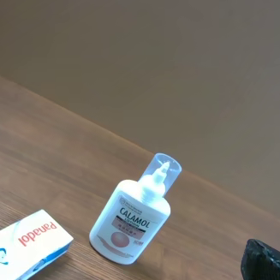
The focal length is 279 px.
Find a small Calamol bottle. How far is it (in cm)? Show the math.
Pixel: (135, 217)
Edges: (113, 193), (163, 222)
Apparent size = sqrt((163 - 113)**2 + (222 - 193)**2) = 58 px
Real size ~ 6.1 cm
Depth = focal length * real size / apparent size = 279 * 6.1 / 58 = 29.3 cm
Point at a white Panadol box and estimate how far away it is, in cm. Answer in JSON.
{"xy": [19, 253], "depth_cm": 24.5}
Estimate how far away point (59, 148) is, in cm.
48.0
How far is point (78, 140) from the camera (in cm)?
53.3
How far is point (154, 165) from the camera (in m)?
0.275
